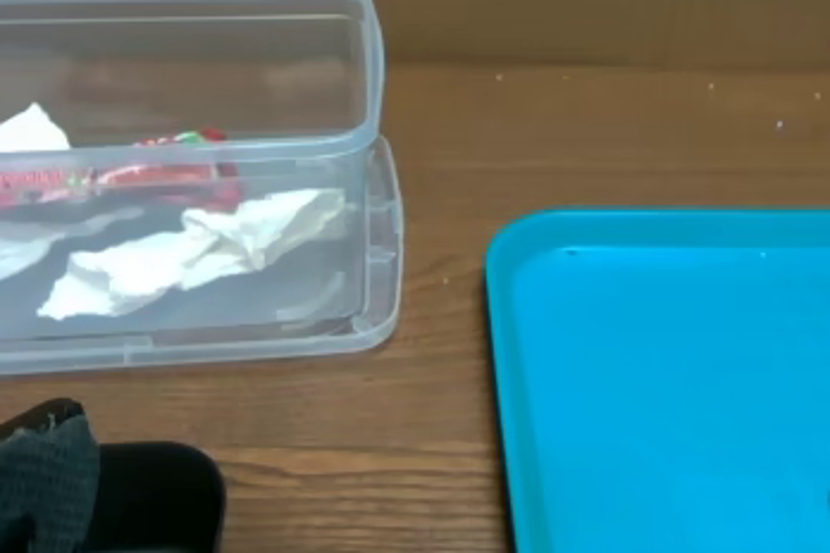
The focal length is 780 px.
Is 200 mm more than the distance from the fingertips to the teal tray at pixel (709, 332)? no
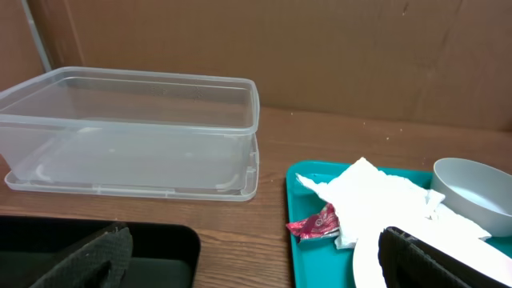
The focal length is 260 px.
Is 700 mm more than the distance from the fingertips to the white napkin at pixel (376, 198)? yes
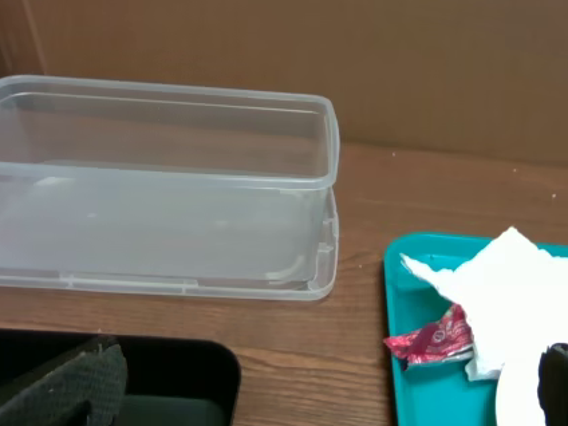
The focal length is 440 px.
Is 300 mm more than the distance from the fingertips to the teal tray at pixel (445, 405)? yes
